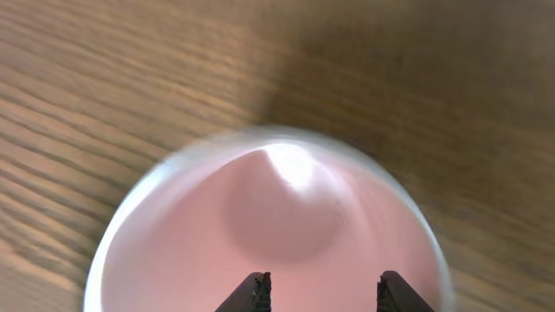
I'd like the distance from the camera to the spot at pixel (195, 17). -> 17.8 cm
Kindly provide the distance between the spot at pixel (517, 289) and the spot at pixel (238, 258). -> 12.1 cm
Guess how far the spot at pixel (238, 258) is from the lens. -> 17.3 cm
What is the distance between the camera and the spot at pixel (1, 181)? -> 20.0 cm
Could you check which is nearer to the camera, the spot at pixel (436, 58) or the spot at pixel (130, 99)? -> the spot at pixel (436, 58)
